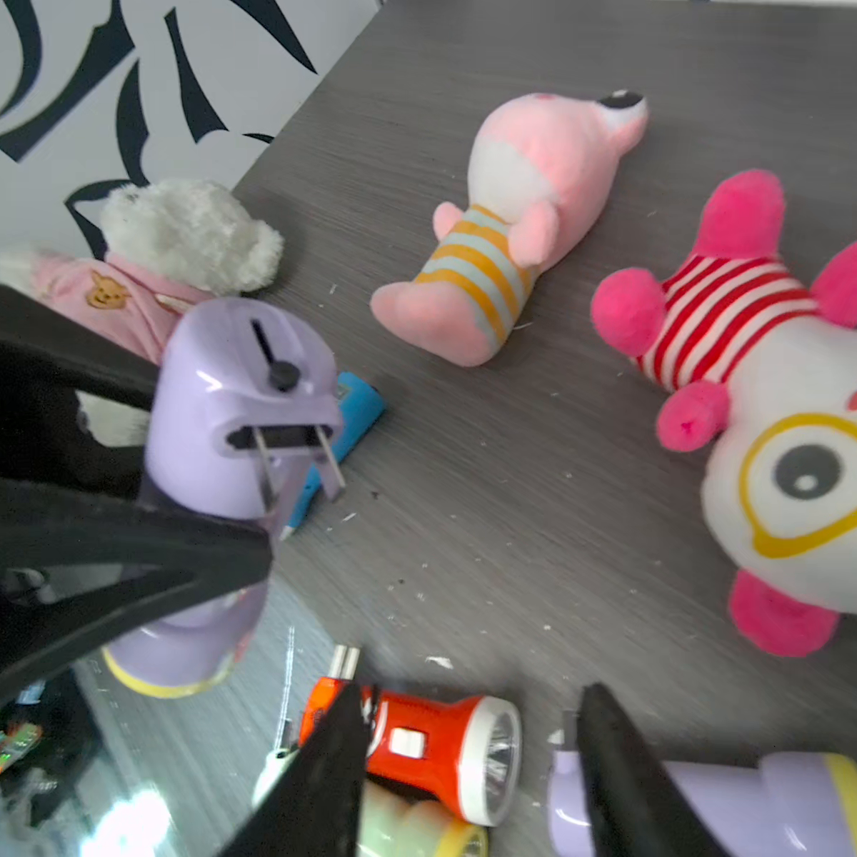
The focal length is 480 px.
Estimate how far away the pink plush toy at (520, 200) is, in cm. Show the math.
Actual span ≈ 17.2 cm
Edges: (425, 349), (585, 101)
Span in the image = sqrt((585 - 425)^2 + (349 - 101)^2) = 295 px
Depth = focal length * actual span / span in the image = 480 * 17.2 / 295 = 28.0 cm
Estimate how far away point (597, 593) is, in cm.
26.2
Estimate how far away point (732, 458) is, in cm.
21.0
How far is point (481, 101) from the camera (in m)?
0.472
